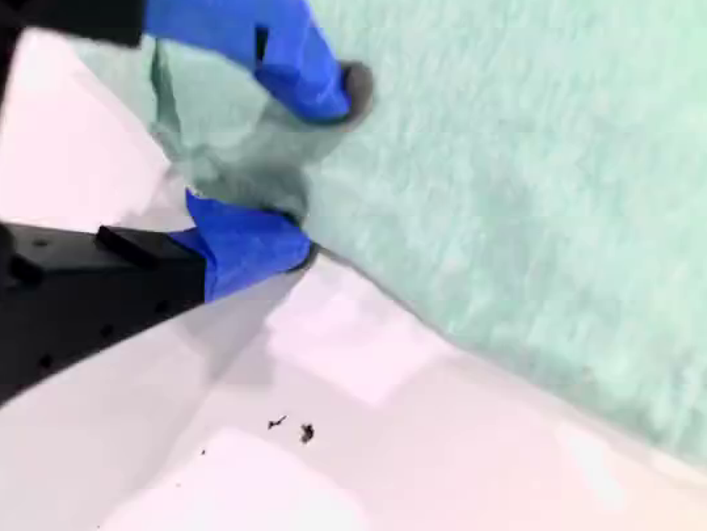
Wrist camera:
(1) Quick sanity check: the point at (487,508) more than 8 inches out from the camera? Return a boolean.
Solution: false
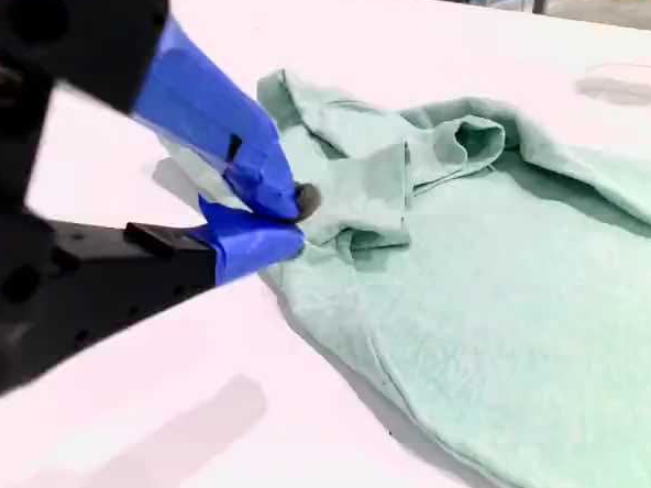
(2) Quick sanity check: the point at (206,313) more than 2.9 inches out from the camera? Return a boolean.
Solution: true
